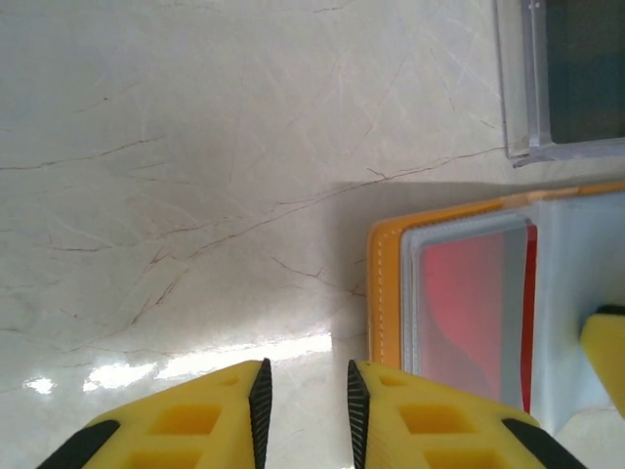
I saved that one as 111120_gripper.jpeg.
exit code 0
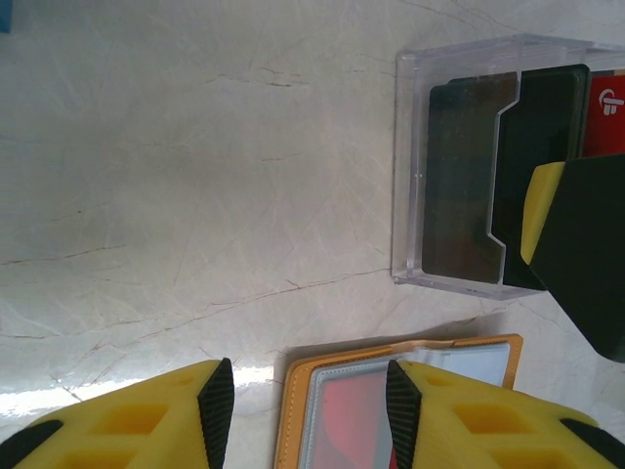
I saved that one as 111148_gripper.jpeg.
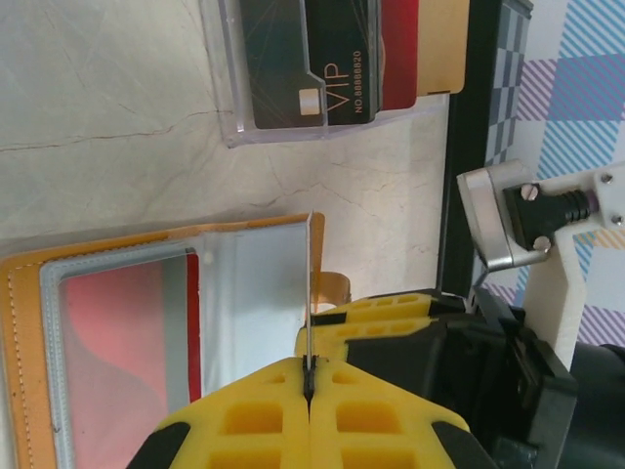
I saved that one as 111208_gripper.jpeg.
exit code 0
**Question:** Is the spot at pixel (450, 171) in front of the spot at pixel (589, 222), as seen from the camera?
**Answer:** No

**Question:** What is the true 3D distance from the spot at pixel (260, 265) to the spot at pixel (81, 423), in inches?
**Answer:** 3.9 inches

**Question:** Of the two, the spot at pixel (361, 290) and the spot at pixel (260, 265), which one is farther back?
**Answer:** The spot at pixel (361, 290)

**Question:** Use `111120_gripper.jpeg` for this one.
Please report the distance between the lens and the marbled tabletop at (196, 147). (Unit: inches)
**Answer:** 4.2 inches

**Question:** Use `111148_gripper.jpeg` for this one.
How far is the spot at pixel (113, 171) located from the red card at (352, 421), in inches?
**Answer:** 5.7 inches

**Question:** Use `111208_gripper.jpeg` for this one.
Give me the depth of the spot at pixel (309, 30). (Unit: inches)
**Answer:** 6.2 inches

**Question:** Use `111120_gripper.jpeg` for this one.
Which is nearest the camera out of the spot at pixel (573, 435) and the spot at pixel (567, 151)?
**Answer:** The spot at pixel (567, 151)

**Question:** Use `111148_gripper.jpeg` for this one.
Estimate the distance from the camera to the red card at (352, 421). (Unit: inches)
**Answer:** 6.9 inches

